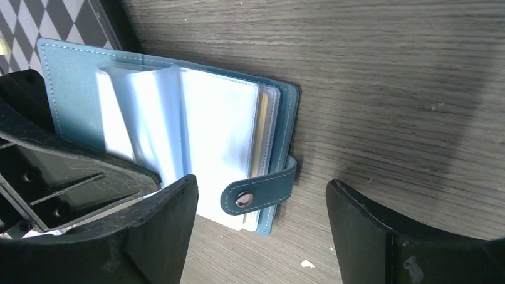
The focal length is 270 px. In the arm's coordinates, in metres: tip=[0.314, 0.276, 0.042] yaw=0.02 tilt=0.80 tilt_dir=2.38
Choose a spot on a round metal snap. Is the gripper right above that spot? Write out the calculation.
Round metal snap: at (244, 199)
Going straight down, the gripper lands at: (261, 181)
Gap right in the picture ≈ 0.002 m
Gap up in the picture ≈ -0.003 m
Picture right, in the arm's axes = (cos(yaw), sin(yaw)) = (cos(0.02), sin(0.02)) = (1.000, 0.020)
Picture up, in the arm's axes = (-sin(yaw), cos(yaw)) = (-0.020, 1.000)
Move = gap right · picture right + gap up · picture up = 0.002 · (1.000, 0.020) + (-0.003) · (-0.020, 1.000) = (0.002, -0.003) m
New position = tip + move = (0.314, 0.276) + (0.002, -0.003) = (0.316, 0.273) m
Length of the move = √(0.002² + (-0.003)²) = 0.004 m
Lined up (within 0.02 m)? 0.004 < 0.02, so yes
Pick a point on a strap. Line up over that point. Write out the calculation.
Strap: at (266, 188)
Going straight down, the gripper lands at: (261, 181)
Gap right in the picture ≈ 0.007 m
Gap up in the picture ≈ 0.000 m
Picture right, in the arm's axes = (cos(yaw), sin(yaw)) = (cos(0.02), sin(0.02)) = (1.000, 0.020)
Picture up, in the arm's axes = (-sin(yaw), cos(yaw)) = (-0.020, 1.000)
Move = gap right · picture right + gap up · picture up = 0.007 · (1.000, 0.020) + 0.000 · (-0.020, 1.000) = (0.007, 0.000) m
New position = tip + move = (0.314, 0.276) + (0.007, 0.000) = (0.321, 0.276) m
Length of the move = √(0.007² + 0.000²) = 0.007 m
Lined up already (within 0.02 m)? 0.007 < 0.02, so yes
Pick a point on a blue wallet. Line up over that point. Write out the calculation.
Blue wallet: at (72, 61)
Going straight down, the gripper lands at: (261, 181)
Gap right in the picture ≈ -0.109 m
Gap up in the picture ≈ 0.062 m
Picture right, in the arm's axes = (cos(yaw), sin(yaw)) = (cos(0.02), sin(0.02)) = (1.000, 0.020)
Picture up, in the arm's axes = (-sin(yaw), cos(yaw)) = (-0.020, 1.000)
Move = gap right · picture right + gap up · picture up = -0.109 · (1.000, 0.020) + 0.062 · (-0.020, 1.000) = (-0.110, 0.060) m
New position = tip + move = (0.314, 0.276) + (-0.110, 0.060) = (0.204, 0.336) m
Length of the move = √((-0.110)² + 0.060²) = 0.125 m
Lined up already (within 0.02 m)? 0.125 ≥ 0.02, so no
